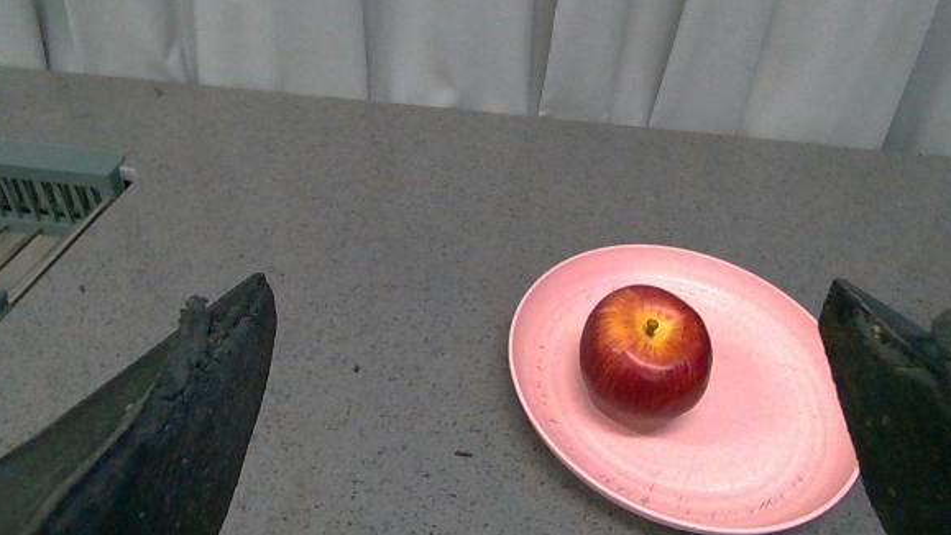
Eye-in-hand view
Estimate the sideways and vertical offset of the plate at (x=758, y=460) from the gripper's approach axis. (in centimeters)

15.7 cm right; 27.7 cm down

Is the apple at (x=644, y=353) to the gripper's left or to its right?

Right

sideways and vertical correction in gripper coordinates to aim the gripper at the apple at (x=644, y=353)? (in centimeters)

8.4 cm right; 20.8 cm down

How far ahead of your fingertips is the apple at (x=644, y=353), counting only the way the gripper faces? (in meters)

0.197 m

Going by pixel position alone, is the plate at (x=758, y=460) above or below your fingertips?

Below

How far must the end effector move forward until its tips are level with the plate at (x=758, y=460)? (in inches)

6.9 in

